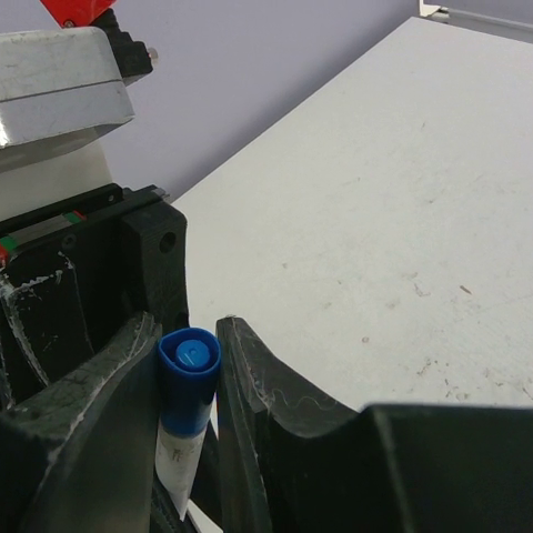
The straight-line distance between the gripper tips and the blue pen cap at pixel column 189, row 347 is 0.024 metres.
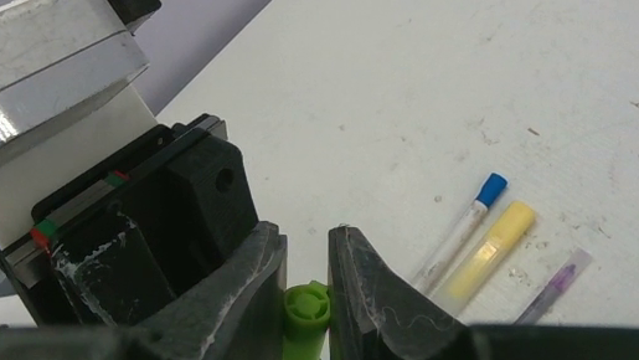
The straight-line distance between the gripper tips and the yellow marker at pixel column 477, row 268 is 0.344 metres.
